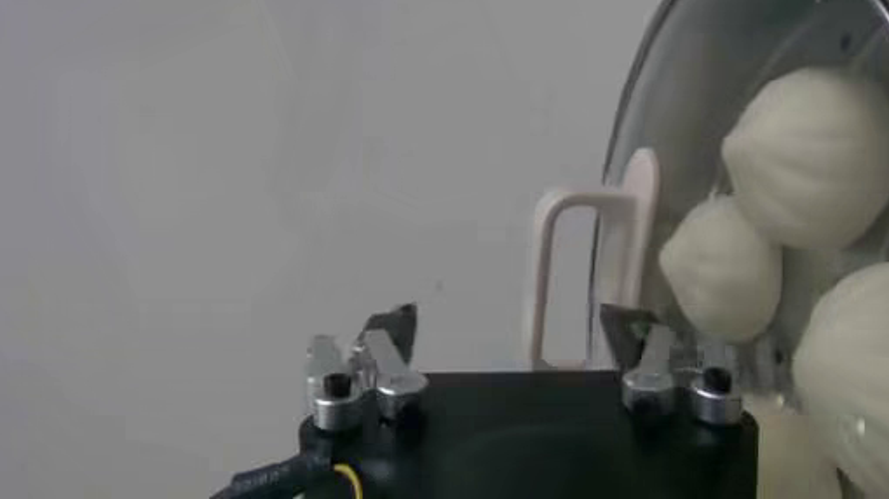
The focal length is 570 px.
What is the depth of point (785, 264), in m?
0.274
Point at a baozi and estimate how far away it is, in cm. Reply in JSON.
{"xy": [809, 147], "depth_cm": 22.5}
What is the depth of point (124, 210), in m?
0.510
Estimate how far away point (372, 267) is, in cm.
52.7
